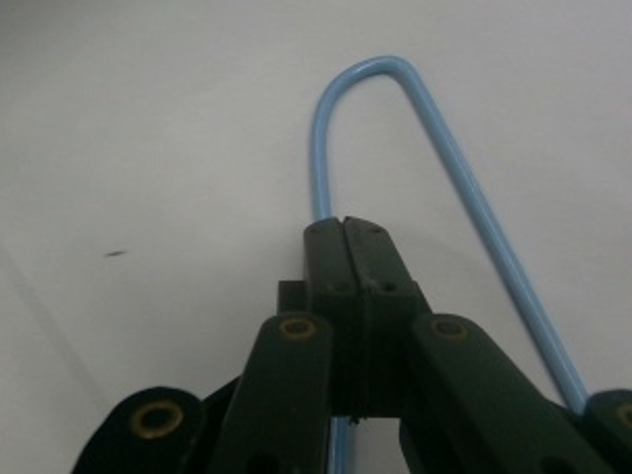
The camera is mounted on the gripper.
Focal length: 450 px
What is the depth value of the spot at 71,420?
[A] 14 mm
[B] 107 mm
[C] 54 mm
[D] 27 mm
[B]
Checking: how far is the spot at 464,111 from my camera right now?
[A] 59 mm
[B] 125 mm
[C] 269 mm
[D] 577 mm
[B]
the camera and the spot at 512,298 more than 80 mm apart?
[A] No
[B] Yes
[B]
